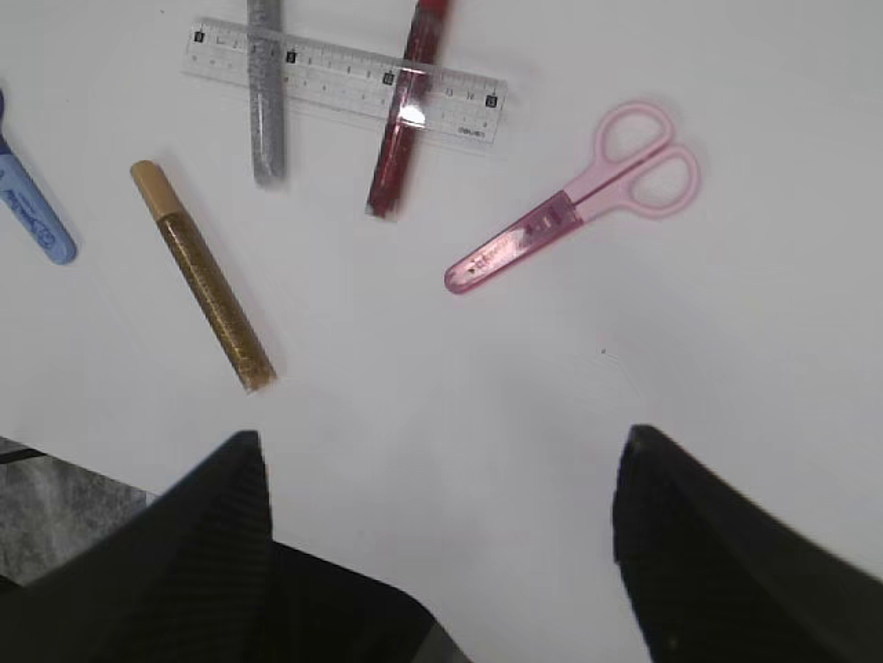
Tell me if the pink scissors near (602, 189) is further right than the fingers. yep
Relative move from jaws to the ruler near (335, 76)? left: 43 mm, up: 39 mm, forward: 238 mm
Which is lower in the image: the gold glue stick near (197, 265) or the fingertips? the fingertips
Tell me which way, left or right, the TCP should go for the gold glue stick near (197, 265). left
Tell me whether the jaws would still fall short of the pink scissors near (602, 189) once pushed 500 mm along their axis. nope
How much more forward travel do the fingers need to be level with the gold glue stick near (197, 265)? 220 mm
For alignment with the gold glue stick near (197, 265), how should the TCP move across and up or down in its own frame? left: 115 mm, down: 48 mm
